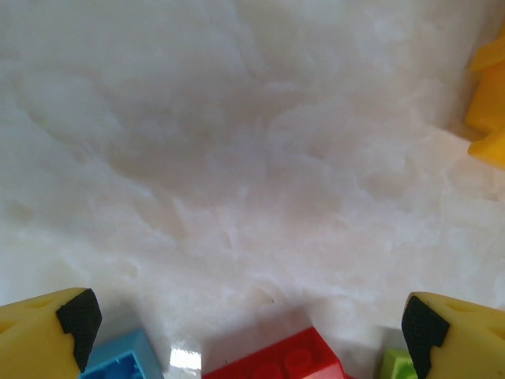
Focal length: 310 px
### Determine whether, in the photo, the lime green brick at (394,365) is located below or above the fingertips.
below

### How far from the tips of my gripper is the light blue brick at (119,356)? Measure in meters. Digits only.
0.073

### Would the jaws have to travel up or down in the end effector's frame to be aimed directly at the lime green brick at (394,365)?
down

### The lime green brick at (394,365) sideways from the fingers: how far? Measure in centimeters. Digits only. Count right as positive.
+7.7

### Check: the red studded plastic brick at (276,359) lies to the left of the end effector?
no

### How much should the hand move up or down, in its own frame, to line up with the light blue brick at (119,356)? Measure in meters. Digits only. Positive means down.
+0.046

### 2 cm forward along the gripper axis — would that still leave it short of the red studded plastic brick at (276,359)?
yes

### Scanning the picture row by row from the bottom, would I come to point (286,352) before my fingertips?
yes

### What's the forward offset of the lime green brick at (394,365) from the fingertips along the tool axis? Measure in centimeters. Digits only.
3.7

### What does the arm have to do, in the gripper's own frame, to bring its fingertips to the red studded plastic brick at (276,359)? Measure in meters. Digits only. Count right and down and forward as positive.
+0.013, +0.069, +0.031

